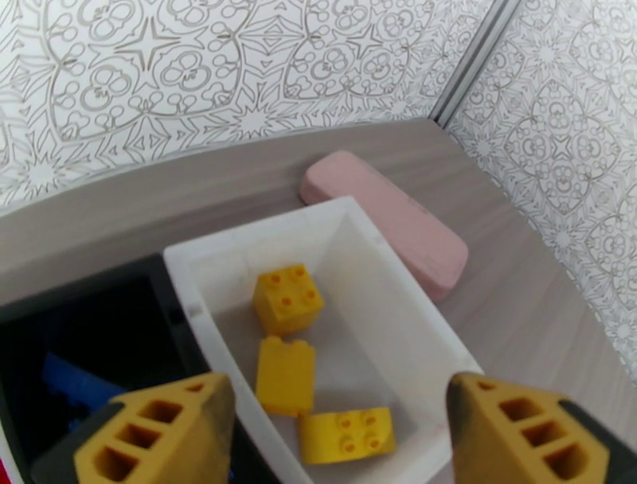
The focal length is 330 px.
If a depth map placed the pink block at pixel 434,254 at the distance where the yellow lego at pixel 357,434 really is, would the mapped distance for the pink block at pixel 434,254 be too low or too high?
too low

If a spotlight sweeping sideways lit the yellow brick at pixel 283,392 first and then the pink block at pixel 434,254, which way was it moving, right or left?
right

